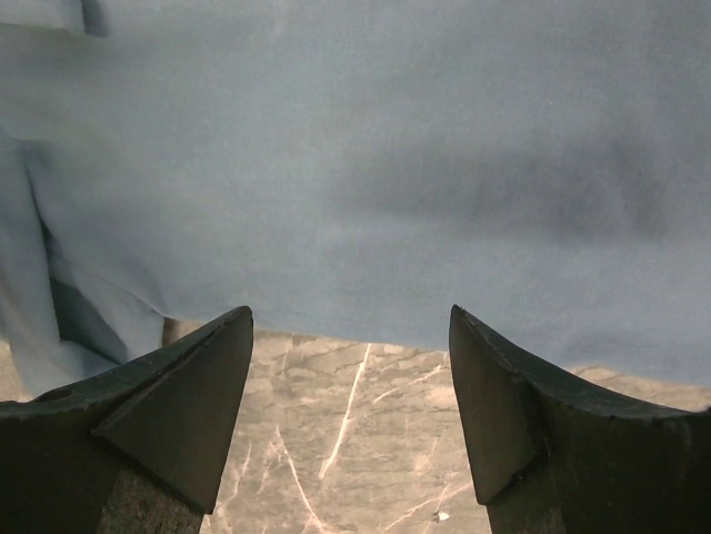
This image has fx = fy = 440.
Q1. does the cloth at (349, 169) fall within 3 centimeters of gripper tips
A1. no

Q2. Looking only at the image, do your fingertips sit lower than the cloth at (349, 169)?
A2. yes

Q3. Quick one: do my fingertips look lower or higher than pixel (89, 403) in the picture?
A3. higher

